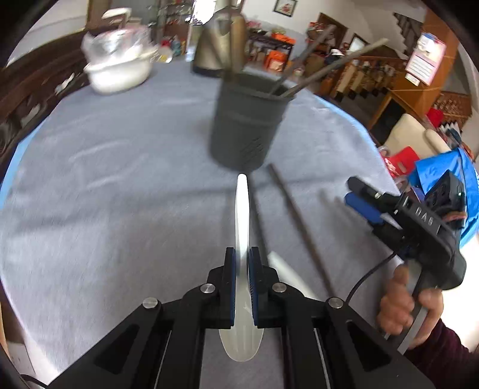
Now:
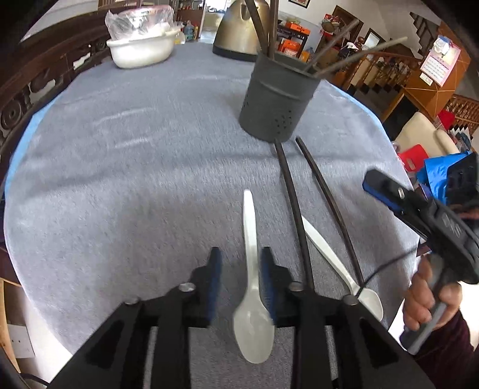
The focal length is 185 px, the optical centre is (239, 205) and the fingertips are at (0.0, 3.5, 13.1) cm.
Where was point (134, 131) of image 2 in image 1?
[106, 168]
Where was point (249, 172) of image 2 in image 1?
[214, 209]
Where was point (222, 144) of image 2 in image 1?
[189, 181]
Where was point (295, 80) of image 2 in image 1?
[260, 105]
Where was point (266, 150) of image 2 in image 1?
[235, 183]
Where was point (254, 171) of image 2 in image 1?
[220, 208]
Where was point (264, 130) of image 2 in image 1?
[232, 161]
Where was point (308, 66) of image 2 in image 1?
[276, 86]
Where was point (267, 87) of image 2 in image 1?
[231, 117]
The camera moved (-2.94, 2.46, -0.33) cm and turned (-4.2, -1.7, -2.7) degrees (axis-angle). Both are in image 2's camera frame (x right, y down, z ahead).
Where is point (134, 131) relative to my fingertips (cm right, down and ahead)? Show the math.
In image 1: (106, 168)
Lens distortion: too large to triangulate
Estimated depth ≈ 18.9 cm
Right of the camera ≈ -13.0 cm
Down from the camera ≈ -9.3 cm
From the fingertips = (right, down, depth) - fingertips = (-13.0, -9.3, 18.9) - (0.0, 3.5, 13.1) = (-13.0, -12.8, 5.8) cm
If I closed now, would that point be between the fingertips? no
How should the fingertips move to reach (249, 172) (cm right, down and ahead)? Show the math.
In image 1: (214, 209)
Lens distortion: small
Without the rotation = (214, 209) rotated by (4.2, 1.7, 2.7) degrees = (220, 194)
Shift in x = 220 - 249 = -29 px
Pixels from centre = 220 - 239 = -19 px
Depth = (focal length × move right - pixels from centre × move ahead) / shift = (185 × (-2.94) - (-19) × (-0.33)) / (-29) = (-543.9 - 6.27) / (-29) = -550.17 / (-29) = 19.0 cm
Right of the camera = (x - centre x) × depth / focal length = (249 - 239) × 19.0 / 185 = 1.0 cm
Down from the camera = (y - centre y) × depth / focal length = (172 - 205) × 19.0 / 185 = -3.4 cm
From the fingertips = (right, down, depth) - fingertips = (1.0, -3.4, 19.0) - (0.0, 3.5, 13.1) = (1.0, -6.9, 5.9) cm
If I closed now, would that point be between the fingertips? no
